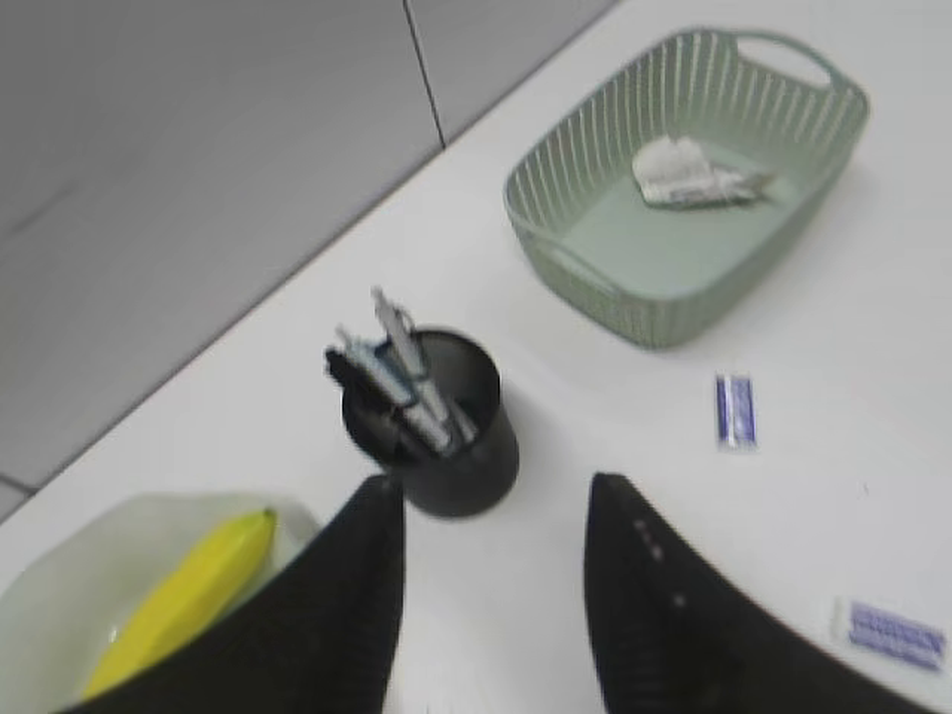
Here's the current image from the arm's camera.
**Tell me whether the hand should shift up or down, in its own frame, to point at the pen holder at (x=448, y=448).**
Down.

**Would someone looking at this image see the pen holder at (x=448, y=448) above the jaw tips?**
Yes.

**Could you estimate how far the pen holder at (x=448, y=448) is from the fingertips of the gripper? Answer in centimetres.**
27 cm.

